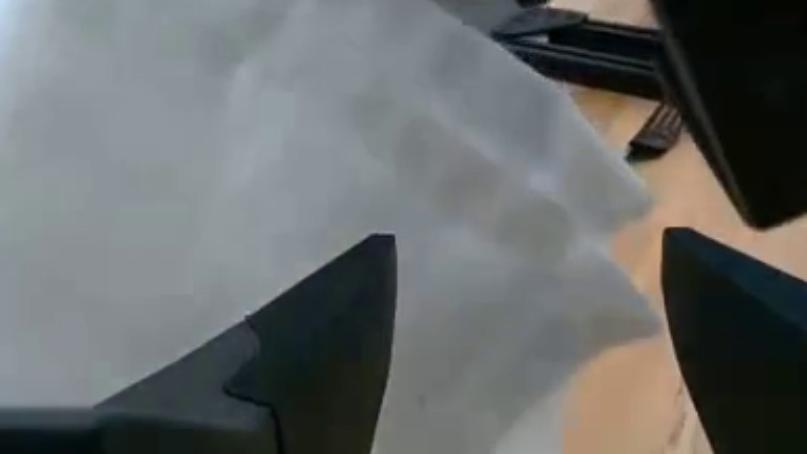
gripper lateral delta to the napkin located at 211,116: left: 5.1 centimetres
the napkin located at 211,116 vertical misalignment, end effector frame: up: 2.2 centimetres
